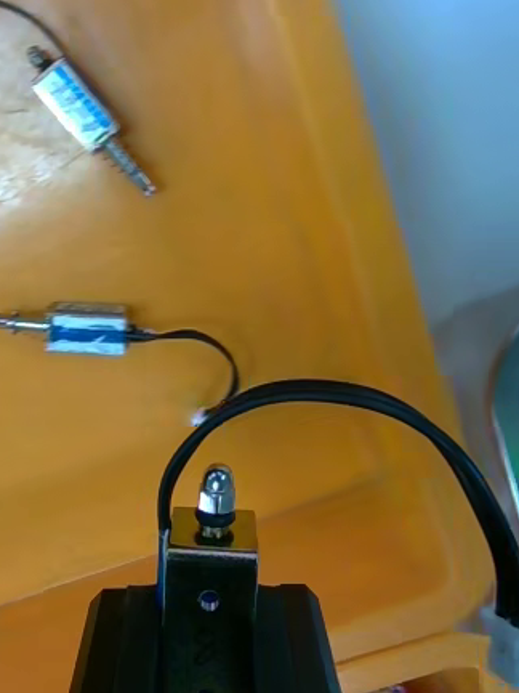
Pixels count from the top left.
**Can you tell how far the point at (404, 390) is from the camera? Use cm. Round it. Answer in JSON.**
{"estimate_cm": 19}

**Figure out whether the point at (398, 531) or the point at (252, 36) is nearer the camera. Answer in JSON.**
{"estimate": "point at (252, 36)"}

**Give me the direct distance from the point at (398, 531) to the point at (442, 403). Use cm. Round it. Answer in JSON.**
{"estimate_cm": 8}

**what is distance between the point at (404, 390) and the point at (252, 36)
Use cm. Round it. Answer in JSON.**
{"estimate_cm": 12}

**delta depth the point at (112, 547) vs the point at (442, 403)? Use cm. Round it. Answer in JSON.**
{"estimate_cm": 9}

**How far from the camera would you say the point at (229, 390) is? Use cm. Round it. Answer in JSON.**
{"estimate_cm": 26}

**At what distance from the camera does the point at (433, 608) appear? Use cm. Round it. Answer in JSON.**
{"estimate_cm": 23}

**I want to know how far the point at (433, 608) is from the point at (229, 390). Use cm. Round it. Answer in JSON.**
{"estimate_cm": 11}

